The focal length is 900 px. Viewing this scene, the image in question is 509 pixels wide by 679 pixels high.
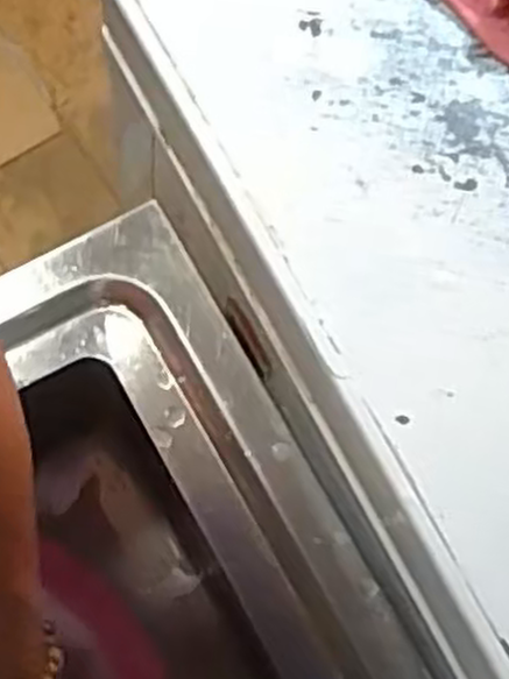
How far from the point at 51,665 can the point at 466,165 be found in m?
0.39

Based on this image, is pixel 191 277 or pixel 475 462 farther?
pixel 191 277

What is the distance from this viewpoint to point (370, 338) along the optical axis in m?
0.48

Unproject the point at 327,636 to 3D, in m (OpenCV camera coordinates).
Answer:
(0.043, 0.176, 0.529)

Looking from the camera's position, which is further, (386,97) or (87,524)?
(87,524)

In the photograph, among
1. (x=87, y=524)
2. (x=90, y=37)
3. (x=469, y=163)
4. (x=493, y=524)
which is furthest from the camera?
(x=90, y=37)

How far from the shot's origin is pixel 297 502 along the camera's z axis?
54.1 cm

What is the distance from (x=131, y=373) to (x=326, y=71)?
0.21m

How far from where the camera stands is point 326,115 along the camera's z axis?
51.9cm

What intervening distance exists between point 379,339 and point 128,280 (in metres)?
0.17

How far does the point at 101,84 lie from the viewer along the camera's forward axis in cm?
154.2

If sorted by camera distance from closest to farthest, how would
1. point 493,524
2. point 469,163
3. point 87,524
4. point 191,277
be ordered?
1. point 493,524
2. point 469,163
3. point 191,277
4. point 87,524

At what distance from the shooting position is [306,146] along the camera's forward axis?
20.12 inches

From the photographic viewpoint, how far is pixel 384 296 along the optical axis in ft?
1.60

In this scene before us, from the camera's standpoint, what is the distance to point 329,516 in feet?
1.76

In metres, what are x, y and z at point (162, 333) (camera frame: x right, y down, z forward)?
(-0.058, -0.003, 0.563)

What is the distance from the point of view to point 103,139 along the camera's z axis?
1533mm

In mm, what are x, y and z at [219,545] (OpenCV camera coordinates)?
(-21, 124, 533)

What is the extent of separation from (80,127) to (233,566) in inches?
45.64

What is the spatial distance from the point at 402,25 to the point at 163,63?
139 mm

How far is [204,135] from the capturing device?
1.671 ft
